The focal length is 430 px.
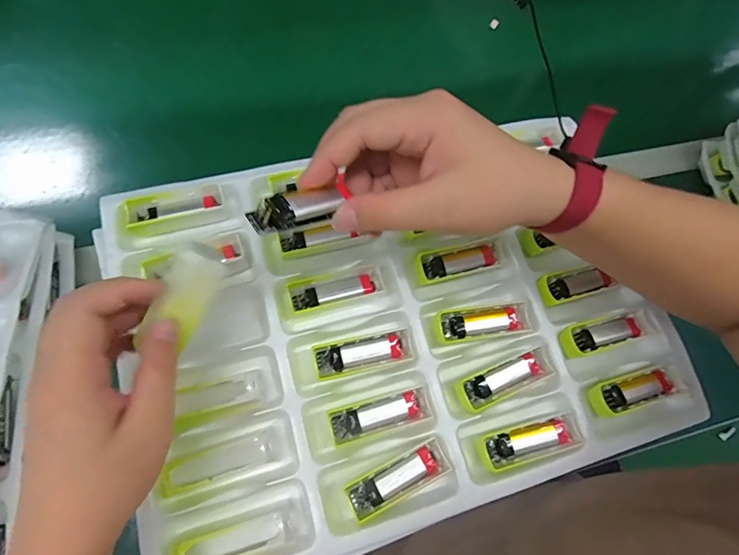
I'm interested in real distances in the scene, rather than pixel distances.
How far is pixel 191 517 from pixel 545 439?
276 mm

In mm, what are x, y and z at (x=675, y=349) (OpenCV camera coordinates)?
(273, 64, 385)

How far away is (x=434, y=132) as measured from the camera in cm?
22.2

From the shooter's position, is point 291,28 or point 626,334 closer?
point 626,334

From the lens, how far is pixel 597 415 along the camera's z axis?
0.366m

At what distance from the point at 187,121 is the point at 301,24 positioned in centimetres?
22.4

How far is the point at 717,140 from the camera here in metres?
0.548

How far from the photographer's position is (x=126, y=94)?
555 millimetres

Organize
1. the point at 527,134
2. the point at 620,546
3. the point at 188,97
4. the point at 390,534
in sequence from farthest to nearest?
1. the point at 188,97
2. the point at 527,134
3. the point at 390,534
4. the point at 620,546

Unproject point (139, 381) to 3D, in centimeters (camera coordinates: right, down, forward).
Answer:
(-12.9, 5.8, 24.1)

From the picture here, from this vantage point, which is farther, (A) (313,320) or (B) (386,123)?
(A) (313,320)

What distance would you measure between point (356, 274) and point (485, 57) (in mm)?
713

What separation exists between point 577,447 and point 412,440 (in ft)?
0.436

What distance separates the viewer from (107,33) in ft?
1.791

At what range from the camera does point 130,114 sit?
1.832ft

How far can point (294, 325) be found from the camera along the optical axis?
0.359 m

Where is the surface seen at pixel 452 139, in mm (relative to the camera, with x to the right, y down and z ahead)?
(43, -71, 222)

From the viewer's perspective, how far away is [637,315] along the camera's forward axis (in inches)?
15.46

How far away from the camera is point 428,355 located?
35.1cm

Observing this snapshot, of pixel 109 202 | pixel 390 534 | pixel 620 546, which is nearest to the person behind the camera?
pixel 620 546

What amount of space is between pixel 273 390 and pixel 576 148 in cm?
27.4

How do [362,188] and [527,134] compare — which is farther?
[527,134]

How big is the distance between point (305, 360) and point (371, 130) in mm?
200
